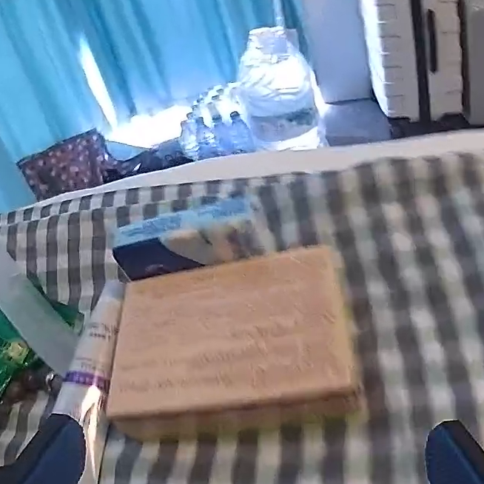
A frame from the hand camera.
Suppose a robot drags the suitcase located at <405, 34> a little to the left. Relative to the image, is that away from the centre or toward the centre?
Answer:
toward the centre
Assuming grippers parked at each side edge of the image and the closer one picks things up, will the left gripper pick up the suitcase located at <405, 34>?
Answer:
no
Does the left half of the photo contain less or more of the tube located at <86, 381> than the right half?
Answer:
more
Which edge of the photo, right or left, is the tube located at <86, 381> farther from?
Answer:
right
